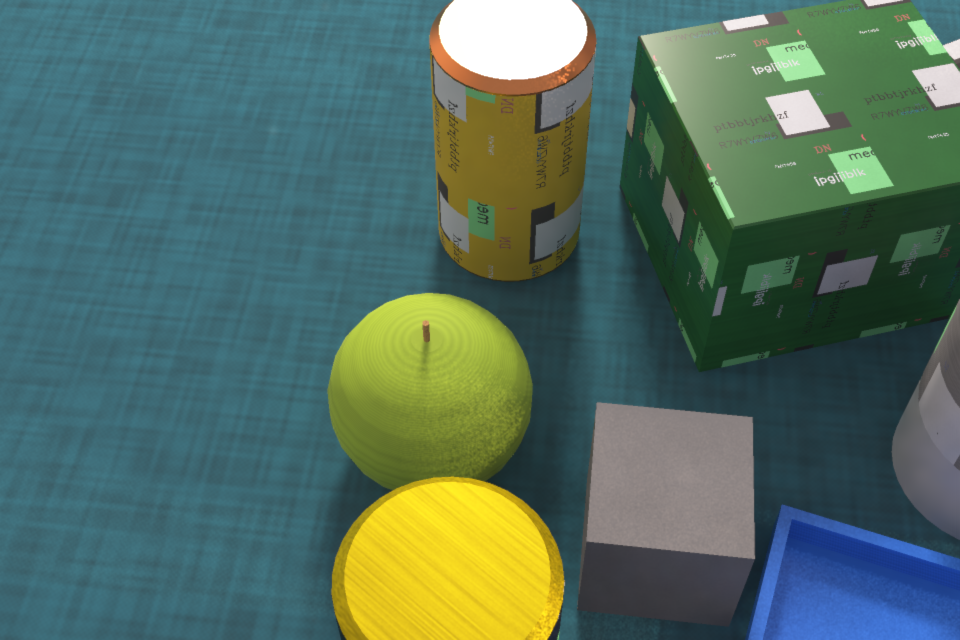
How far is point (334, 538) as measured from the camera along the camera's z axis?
1.607ft

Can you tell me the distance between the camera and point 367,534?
356mm

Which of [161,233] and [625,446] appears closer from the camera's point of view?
[625,446]

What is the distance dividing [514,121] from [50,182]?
256 mm

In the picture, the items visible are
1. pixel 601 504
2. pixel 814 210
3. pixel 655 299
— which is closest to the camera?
pixel 601 504

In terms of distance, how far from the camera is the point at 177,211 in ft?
1.950

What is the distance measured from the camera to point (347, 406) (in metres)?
0.460

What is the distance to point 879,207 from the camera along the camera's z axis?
472 millimetres

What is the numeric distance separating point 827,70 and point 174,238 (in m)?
0.303

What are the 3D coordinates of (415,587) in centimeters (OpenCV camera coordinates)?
(-1.8, 7.5, 34.6)

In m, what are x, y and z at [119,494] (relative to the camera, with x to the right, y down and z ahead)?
(-0.146, 0.071, 0.502)

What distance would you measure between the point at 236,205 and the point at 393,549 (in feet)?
0.941

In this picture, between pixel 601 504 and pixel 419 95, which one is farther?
pixel 419 95

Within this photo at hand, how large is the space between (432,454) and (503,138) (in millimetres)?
129

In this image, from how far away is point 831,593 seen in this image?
471mm

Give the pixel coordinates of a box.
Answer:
[797, 177]

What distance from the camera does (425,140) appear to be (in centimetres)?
62.2

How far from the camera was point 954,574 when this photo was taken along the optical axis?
46.4 centimetres

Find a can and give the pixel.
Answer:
[511,132]
